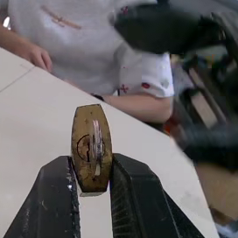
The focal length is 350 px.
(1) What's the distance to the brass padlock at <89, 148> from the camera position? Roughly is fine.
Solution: 10cm
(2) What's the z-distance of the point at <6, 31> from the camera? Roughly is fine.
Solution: 91cm
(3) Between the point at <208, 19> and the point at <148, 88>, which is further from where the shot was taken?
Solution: the point at <148, 88>
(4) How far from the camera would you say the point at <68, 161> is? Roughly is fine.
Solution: 9cm
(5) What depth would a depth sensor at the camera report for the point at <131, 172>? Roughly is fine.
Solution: 8cm
